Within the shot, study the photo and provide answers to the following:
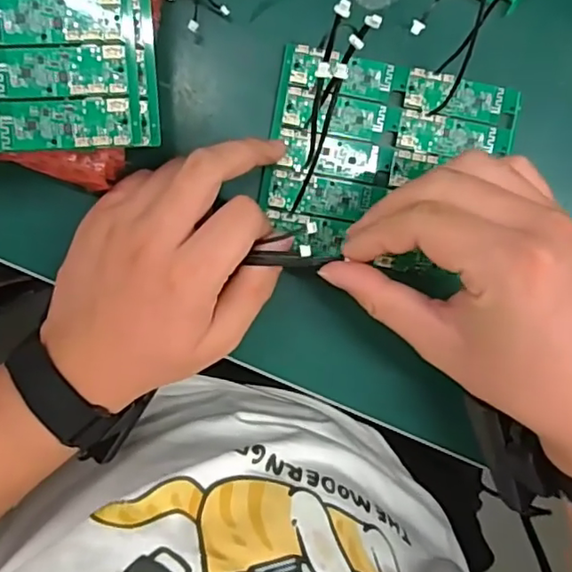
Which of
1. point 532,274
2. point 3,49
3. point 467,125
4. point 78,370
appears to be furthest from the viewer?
point 467,125

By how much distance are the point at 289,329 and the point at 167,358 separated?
0.272 feet

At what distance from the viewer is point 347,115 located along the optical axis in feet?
1.09

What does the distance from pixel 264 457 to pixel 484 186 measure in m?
0.24

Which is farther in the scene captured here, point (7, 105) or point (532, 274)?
point (7, 105)

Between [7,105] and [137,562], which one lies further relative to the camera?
[137,562]

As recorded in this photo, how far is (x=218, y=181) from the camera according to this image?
11.41 inches

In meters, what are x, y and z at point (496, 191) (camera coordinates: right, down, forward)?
(0.092, -0.042, 0.250)

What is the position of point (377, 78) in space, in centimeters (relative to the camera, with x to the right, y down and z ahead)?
(5.4, -12.4, 33.1)

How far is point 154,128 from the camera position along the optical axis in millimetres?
280

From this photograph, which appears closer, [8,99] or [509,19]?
[8,99]

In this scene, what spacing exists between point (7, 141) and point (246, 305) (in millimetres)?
143

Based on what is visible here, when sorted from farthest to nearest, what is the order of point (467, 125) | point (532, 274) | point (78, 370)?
point (467, 125) → point (78, 370) → point (532, 274)

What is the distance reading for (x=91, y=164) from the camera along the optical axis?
0.29m

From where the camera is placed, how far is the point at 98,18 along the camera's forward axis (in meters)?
0.25

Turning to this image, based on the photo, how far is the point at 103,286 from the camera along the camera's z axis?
295 mm

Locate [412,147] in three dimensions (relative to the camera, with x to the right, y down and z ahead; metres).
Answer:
(0.076, -0.084, 0.341)

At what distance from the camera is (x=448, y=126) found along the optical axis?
34.1 cm

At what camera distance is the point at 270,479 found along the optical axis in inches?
15.42

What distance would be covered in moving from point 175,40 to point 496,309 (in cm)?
23.0

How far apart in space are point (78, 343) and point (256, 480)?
0.494 ft

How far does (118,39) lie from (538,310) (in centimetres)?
21.8

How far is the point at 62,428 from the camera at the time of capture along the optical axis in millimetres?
307
